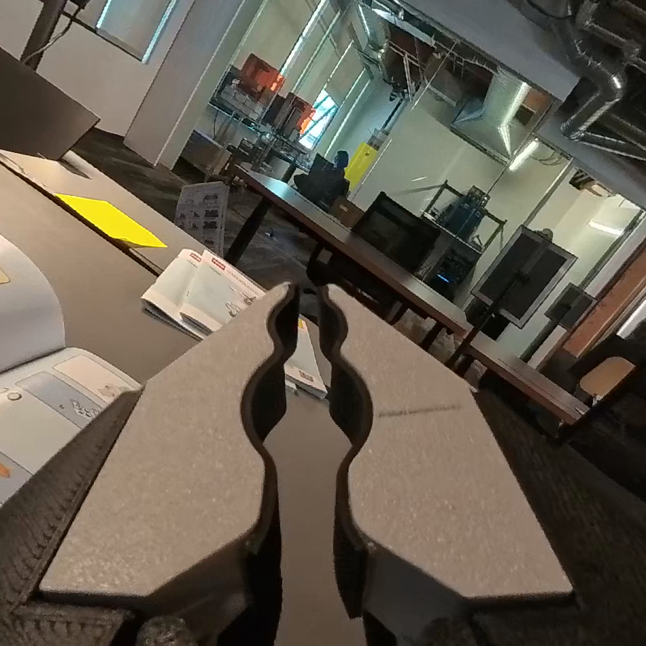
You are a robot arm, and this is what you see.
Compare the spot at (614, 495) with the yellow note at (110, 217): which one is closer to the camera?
It looks like the yellow note at (110, 217) is nearer.
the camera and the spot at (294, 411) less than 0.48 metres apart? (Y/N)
Y
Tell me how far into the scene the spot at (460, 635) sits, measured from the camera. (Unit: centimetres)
I'd say 6 centimetres.
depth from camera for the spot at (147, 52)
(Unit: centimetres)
I'd estimate 493 centimetres.
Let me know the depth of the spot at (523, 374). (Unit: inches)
I'd say 94 inches.
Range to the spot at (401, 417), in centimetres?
Estimated at 9 centimetres.
